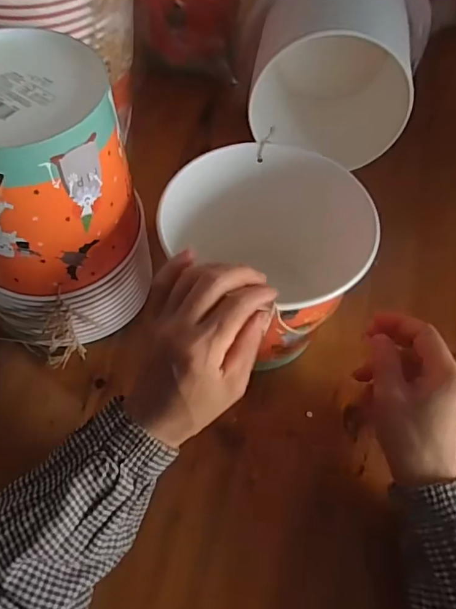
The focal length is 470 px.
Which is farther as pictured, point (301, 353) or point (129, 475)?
point (301, 353)

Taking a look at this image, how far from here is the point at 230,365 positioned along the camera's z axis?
311 millimetres

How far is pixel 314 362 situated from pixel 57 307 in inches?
9.25

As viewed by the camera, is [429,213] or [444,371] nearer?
[444,371]

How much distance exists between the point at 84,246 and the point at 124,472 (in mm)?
166

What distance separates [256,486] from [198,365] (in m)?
0.15

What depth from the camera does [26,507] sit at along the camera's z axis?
0.29 metres

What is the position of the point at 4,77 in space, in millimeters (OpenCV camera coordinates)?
(-155, -156, 319)

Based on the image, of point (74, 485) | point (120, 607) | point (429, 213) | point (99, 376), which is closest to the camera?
point (74, 485)

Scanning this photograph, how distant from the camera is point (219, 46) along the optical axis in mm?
637

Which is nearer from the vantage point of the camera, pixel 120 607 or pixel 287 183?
pixel 120 607

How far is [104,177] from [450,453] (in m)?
0.31

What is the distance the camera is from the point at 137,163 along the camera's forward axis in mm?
556

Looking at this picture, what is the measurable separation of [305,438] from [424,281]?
8.60 inches

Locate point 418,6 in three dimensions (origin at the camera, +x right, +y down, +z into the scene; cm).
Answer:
(21.1, -33.3, 56.8)

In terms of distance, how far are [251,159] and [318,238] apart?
0.09 m

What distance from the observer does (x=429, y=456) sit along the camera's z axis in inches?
13.03

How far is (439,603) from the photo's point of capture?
30.7cm

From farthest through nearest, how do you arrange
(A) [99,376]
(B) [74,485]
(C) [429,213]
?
(C) [429,213]
(A) [99,376]
(B) [74,485]

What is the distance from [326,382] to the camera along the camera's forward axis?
435 millimetres

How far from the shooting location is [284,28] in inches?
21.41

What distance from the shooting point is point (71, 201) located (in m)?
0.32

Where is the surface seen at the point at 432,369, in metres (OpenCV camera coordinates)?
(0.143, 0.047, 0.352)
